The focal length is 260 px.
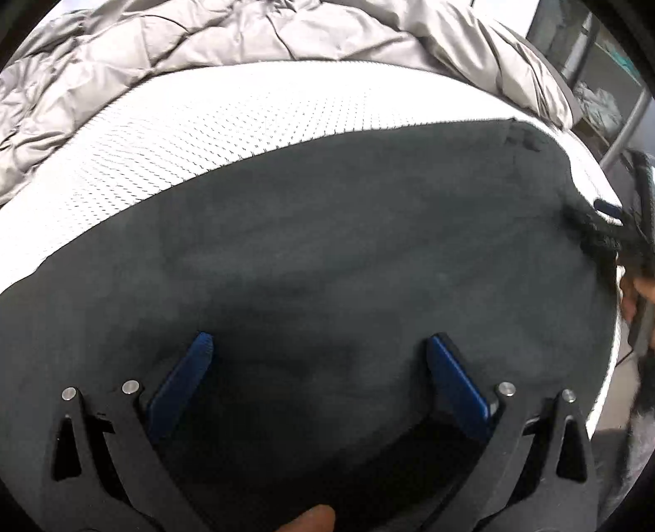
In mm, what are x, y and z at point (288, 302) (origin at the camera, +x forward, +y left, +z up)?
(127, 20, -18)

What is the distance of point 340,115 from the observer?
0.254 m

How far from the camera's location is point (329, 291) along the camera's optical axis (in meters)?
0.132

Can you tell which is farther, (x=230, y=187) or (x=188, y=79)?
(x=188, y=79)

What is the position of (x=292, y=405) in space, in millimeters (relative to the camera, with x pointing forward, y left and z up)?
(104, 15, -63)

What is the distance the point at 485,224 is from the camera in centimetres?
16.3

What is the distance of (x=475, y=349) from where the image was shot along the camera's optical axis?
0.394 feet

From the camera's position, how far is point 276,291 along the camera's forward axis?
0.425 ft

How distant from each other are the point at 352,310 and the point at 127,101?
1.521 ft

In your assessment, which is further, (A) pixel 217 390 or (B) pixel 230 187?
(B) pixel 230 187

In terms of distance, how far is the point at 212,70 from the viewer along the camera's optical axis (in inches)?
12.36

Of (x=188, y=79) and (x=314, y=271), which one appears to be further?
(x=188, y=79)

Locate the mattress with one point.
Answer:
(167, 143)

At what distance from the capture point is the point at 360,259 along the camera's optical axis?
14.2 centimetres

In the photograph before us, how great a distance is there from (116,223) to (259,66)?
36.1 centimetres

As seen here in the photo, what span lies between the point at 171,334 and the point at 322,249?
9.5 centimetres

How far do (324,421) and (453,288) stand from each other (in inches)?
3.96

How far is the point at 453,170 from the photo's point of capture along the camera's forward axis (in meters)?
0.187
